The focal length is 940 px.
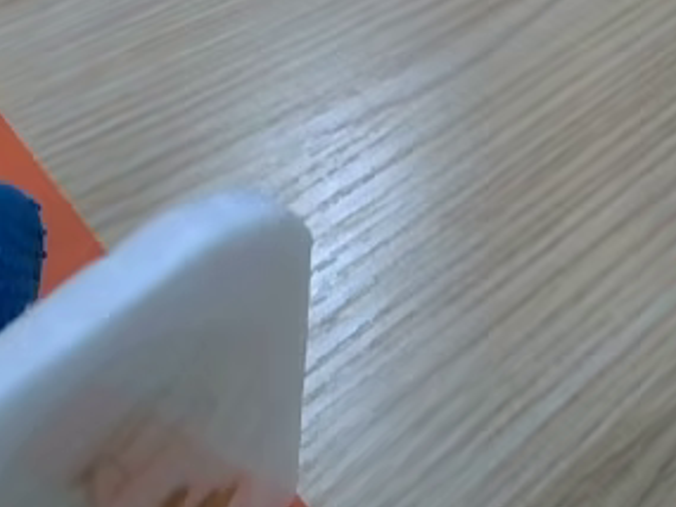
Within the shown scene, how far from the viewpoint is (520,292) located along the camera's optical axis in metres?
0.19

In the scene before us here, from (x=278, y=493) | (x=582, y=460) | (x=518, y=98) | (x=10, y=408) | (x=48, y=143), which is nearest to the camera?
(x=10, y=408)

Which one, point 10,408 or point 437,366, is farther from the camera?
point 437,366

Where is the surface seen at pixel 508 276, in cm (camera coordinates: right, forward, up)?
(3.5, 19.3, -0.4)

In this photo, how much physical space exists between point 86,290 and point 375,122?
0.443 ft

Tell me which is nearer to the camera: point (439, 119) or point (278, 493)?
point (278, 493)

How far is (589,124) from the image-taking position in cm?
21.8

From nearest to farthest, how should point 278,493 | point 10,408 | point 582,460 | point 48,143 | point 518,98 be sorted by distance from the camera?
point 10,408 < point 278,493 < point 582,460 < point 48,143 < point 518,98

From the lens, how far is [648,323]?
0.19m

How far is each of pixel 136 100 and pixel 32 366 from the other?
139 mm

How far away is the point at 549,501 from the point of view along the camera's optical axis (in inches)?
6.61

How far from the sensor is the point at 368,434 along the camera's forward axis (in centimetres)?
17.1

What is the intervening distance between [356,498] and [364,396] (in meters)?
0.02

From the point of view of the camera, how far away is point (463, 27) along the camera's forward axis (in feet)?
0.76

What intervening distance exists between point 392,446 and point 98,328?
0.320ft

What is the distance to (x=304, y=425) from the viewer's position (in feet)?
0.56

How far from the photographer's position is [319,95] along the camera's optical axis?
0.699 ft

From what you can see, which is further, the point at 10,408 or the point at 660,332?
the point at 660,332

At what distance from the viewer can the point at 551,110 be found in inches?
8.63

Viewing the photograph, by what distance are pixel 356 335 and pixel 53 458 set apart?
0.341 ft

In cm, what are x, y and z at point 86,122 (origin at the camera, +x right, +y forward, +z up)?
(-5.5, 20.1, 2.9)

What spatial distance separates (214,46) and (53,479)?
5.96 inches

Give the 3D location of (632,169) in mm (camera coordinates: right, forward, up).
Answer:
(67, 212, 19)
